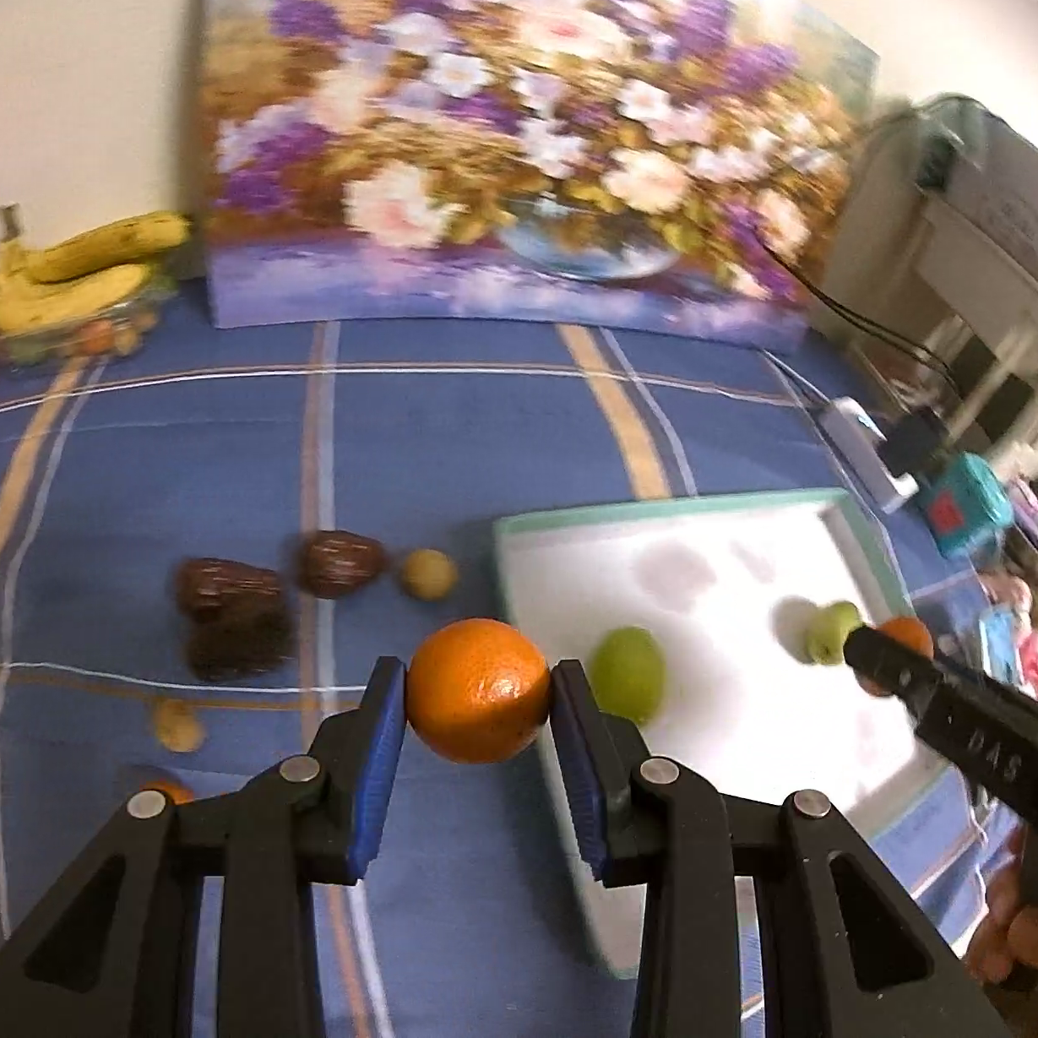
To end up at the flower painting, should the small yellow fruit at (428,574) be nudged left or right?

right

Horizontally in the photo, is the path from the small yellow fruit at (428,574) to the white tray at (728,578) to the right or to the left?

right

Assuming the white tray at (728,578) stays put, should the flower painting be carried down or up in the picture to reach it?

down

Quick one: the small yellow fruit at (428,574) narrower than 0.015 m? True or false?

false

